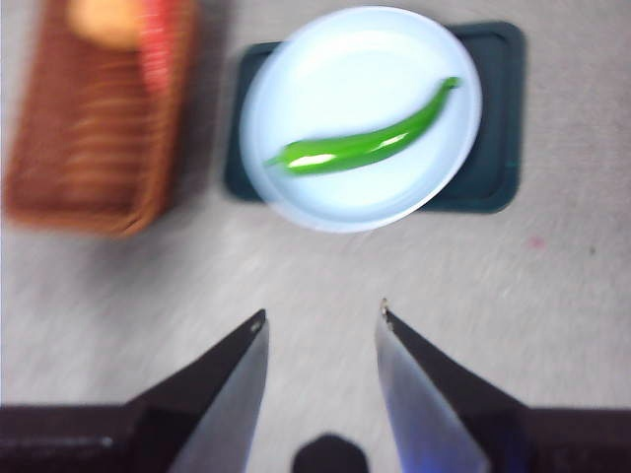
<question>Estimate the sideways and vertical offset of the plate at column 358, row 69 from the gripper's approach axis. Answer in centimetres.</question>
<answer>It's 3.3 centimeters to the right and 6.6 centimeters up in the gripper's frame.</answer>
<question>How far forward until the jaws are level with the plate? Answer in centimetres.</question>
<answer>Still 31.9 centimeters.</answer>
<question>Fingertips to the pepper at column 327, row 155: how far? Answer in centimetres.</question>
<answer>It measures 25.3 centimeters.</answer>
